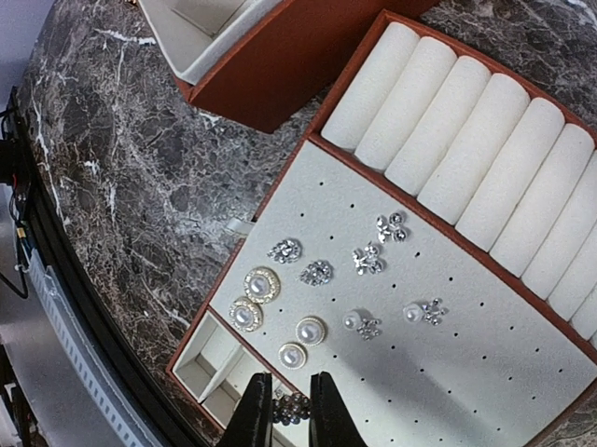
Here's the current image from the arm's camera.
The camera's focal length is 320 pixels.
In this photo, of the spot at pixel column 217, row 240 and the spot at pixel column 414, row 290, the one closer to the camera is the spot at pixel column 414, row 290.
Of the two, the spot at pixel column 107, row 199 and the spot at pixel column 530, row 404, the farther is the spot at pixel column 107, row 199.
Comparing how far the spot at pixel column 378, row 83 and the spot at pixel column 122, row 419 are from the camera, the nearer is the spot at pixel column 378, row 83.
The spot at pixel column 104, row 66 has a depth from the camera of 23.0 centimeters.
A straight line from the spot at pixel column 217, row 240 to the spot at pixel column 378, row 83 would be 11.3 centimeters long.
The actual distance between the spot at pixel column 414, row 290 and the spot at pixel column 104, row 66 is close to 29.5 centimeters.
